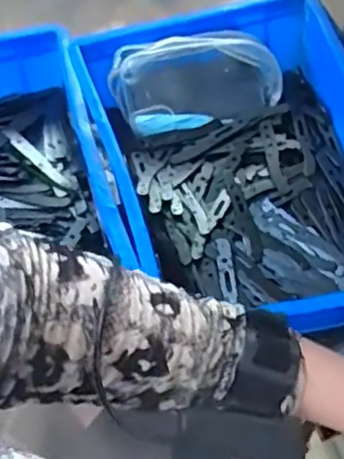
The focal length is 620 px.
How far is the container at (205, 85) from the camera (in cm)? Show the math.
Opposite edges: (111, 94), (280, 66)
Real span ~ 21.2 cm
Apparent span = sqrt((280 - 111)**2 + (94 - 66)**2) = 171 px
Distance from the camera = focal length * real span / apparent span = 620 * 21.2 / 171 = 76.9 cm
